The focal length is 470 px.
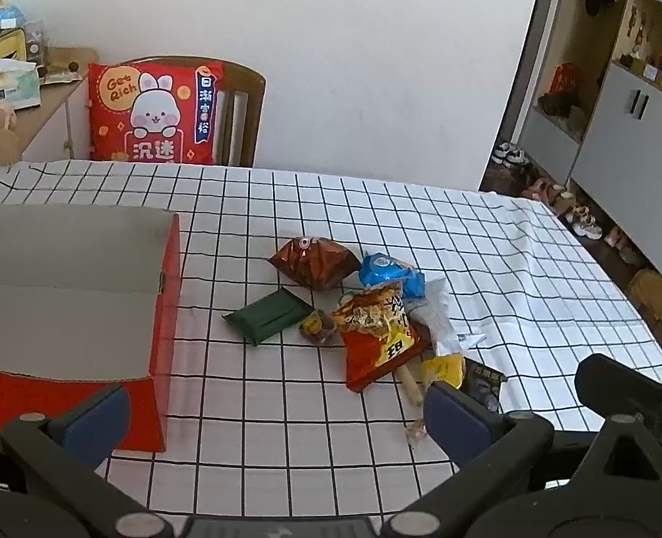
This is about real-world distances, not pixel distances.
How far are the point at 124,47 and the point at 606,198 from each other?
8.227ft

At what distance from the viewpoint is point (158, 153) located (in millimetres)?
1143

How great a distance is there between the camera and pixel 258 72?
116.7 cm

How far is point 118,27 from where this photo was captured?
1069 mm

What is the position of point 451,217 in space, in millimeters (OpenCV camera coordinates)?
(202, -86, 762)

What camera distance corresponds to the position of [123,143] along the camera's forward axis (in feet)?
3.617

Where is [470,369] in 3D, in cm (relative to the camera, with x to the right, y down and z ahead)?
(14.8, 10.4, 47.3)

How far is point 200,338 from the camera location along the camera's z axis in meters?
0.466

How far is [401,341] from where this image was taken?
0.451m

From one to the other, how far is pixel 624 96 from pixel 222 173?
2446 millimetres

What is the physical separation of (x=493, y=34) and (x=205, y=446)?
1.405m

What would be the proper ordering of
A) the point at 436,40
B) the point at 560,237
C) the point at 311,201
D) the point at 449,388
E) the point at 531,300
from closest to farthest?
the point at 449,388 < the point at 531,300 < the point at 311,201 < the point at 560,237 < the point at 436,40

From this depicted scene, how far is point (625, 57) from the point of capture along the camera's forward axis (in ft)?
6.957

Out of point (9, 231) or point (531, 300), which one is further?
point (531, 300)

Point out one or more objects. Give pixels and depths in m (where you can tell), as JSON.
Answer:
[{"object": "brown bag", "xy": [315, 262], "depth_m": 0.531}, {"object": "checked tablecloth", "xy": [377, 196], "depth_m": 0.763}, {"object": "dark green pack", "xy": [268, 315], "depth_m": 0.494}, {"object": "blue packet", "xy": [390, 275]}, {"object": "red-orange chip bag", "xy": [377, 334], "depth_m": 0.442}, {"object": "red rabbit cushion", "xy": [155, 115], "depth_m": 1.100}]

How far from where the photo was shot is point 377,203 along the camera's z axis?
0.744 m

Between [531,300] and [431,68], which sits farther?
[431,68]

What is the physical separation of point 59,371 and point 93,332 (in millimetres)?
60
